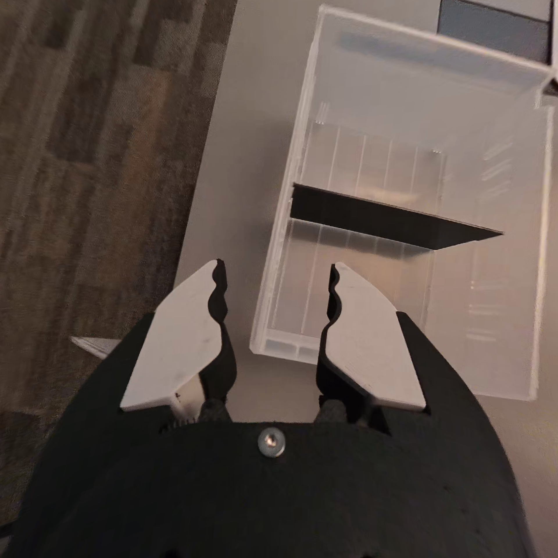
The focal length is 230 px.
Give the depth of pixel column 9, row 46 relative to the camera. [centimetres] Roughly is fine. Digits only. 102
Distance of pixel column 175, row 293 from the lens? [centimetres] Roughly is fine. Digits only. 10
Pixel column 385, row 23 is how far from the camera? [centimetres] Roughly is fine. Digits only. 19
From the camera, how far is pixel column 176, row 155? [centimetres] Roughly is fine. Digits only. 102
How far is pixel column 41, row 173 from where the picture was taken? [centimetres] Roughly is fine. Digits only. 97
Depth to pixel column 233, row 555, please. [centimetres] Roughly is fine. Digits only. 4
